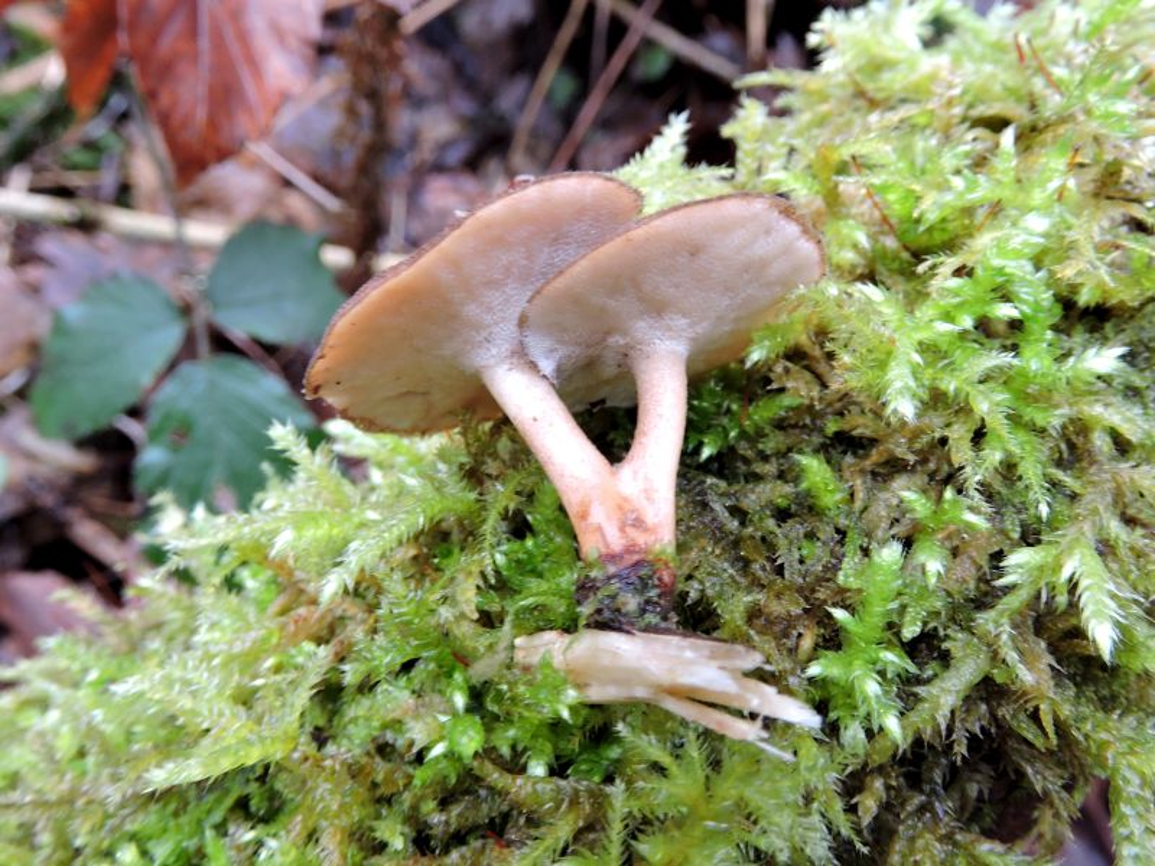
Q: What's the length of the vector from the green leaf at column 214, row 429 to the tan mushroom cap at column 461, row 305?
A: 10.0 cm
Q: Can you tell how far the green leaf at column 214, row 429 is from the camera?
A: 18.8 cm
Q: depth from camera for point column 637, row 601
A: 10.1 cm
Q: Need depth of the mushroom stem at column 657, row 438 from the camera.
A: 11.0 cm
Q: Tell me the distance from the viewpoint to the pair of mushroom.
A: 11.4 cm
